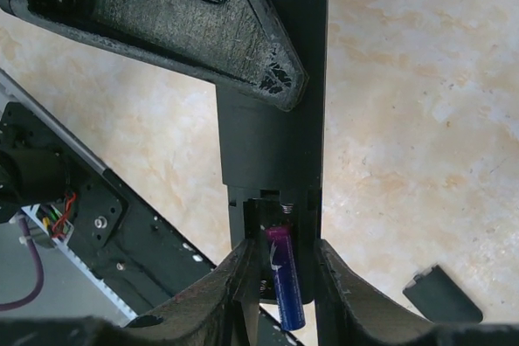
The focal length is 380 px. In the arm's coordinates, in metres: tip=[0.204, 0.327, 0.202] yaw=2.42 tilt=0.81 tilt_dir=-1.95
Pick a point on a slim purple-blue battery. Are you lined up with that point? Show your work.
Slim purple-blue battery: at (277, 233)
Spot straight below the gripper: (284, 245)
Offset right in the image ≈ -0.003 m
Offset up in the image ≈ 0.004 m
Image right, in the arm's axes = (cos(yaw), sin(yaw)) = (cos(2.42), sin(2.42)) = (-0.751, 0.661)
Image up, in the arm's axes = (-sin(yaw), cos(yaw)) = (-0.661, -0.751)
Move = offset right · image right + offset up · image up = -0.003 · (-0.751, 0.661) + 0.004 · (-0.661, -0.751) = (0.000, -0.005) m
Target = tip + move = (0.204, 0.327) + (0.000, -0.005) = (0.204, 0.322) m
Distance to move = √(0.000² + (-0.005)²) = 0.005 m
Lined up (within 0.02 m)? 0.005 < 0.02, so yes
